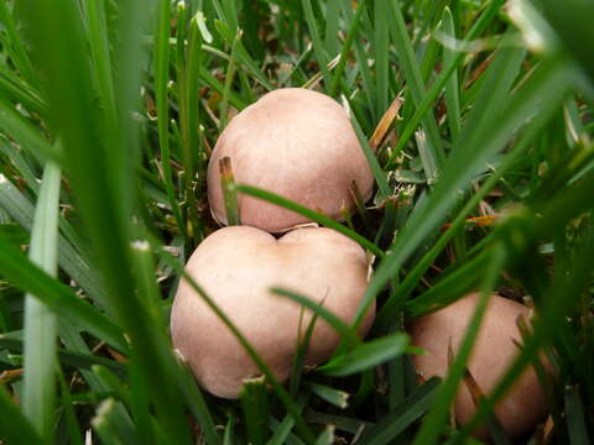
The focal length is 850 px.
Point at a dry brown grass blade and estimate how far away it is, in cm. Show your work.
Location: (386, 122)
Edges: (371, 147), (401, 95)
Size in pixels = √((401 − 371)² + (147 − 95)²) = 60 px
Real size ≈ 1.3 cm
Distance from the camera = focal length × real size ÷ size in pixels = 850 × 1.3 ÷ 60 = 18.4 cm
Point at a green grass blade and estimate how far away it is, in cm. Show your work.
Location: (473, 157)
Edges: (357, 320), (562, 61)
Size in pixels = √((562 − 357)² + (320 − 61)²) = 330 px
Real size ≈ 4.5 cm
Distance from the camera = focal length × real size ÷ size in pixels = 850 × 4.5 ÷ 330 = 11.6 cm
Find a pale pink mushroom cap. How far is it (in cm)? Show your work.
Location: (265, 310)
Edges: (176, 347), (364, 251)
Size in pixels = √((364 − 176)² + (347 − 251)²) = 211 px
Real size ≈ 3.6 cm
Distance from the camera = focal length × real size ÷ size in pixels = 850 × 3.6 ÷ 211 = 14.5 cm
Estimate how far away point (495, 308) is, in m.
0.15
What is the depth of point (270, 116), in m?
0.17
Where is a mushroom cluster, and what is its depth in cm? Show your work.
Location: (262, 261)
Edges: (230, 397), (317, 93)
Size in pixels = √((317 − 230)² + (397 − 93)²) = 316 px
Real size ≈ 5.6 cm
Distance from the camera = focal length × real size ÷ size in pixels = 850 × 5.6 ÷ 316 = 15.1 cm
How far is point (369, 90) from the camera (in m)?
0.20
